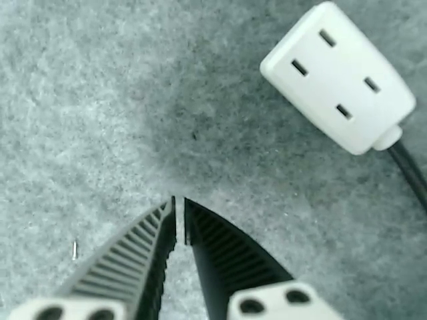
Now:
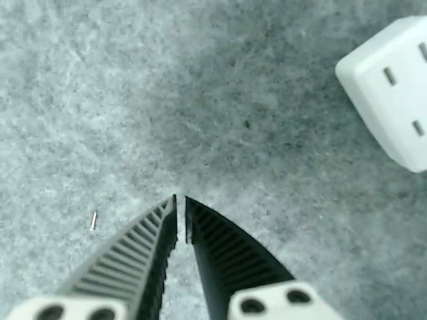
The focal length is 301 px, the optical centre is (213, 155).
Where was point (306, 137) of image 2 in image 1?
[252, 138]
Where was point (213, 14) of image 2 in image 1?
[141, 41]
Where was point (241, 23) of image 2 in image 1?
[168, 44]
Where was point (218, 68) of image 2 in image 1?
[157, 88]
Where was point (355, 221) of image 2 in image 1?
[321, 213]
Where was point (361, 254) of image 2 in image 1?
[337, 246]
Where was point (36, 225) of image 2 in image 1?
[26, 262]
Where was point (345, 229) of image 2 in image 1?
[314, 223]
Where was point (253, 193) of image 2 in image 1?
[214, 201]
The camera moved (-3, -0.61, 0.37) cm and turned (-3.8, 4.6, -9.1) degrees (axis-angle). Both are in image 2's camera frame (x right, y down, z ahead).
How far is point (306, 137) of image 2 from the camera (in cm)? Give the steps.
Same point in image 1: (252, 138)
Lens distortion: small
With the camera's turn undone = (252, 138) rotated by (3.8, -4.6, 9.1) degrees = (232, 123)
Disparity in x = 232 - 306 = -74 px
Pixels from centre = 232 - 213 = 19 px
Depth = (focal length * move right - pixels from centre * move ahead) / disparity = (301 * (-3) - 19 * 0.37) / (-74) = (-903 - 7.03) / (-74) = -910.03 / (-74) = 12.3 cm
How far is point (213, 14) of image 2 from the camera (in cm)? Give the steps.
Same point in image 1: (141, 41)
Lens distortion: small
With the camera's turn undone = (141, 41) rotated by (3.8, -4.6, 9.1) degrees = (134, 2)
Disparity in x = 134 - 213 = -79 px
Pixels from centre = 134 - 213 = -79 px
Depth = (focal length * move right - pixels from centre * move ahead) / disparity = (301 * (-3) - (-79) * 0.37) / (-79) = (-903 - (-29.23)) / (-79) = -873.77 / (-79) = 11.1 cm
